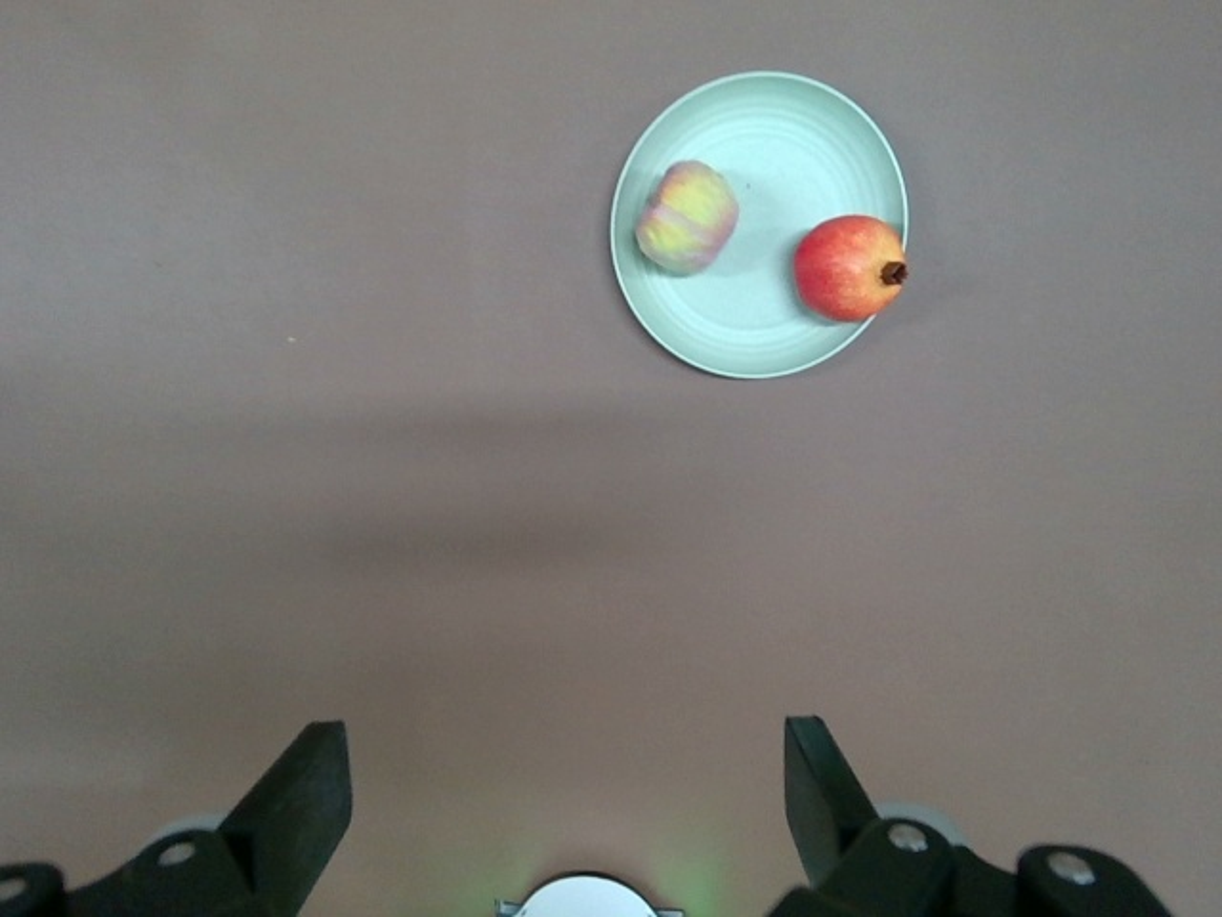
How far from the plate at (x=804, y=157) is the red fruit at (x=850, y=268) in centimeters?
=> In the real scene, the red fruit at (x=850, y=268) and the plate at (x=804, y=157) are separated by 11.6 cm, point to point.
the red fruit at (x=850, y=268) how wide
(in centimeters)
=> The width of the red fruit at (x=850, y=268) is 7.6 cm.
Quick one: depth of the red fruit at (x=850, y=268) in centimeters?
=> The distance between the camera and the red fruit at (x=850, y=268) comes out to 51.0 cm.
